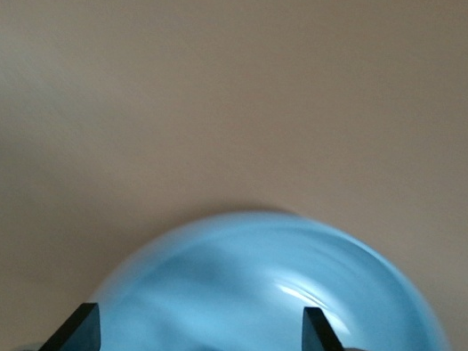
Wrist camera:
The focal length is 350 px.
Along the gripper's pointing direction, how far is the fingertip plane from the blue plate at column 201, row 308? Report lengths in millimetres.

Roughly 25 millimetres.

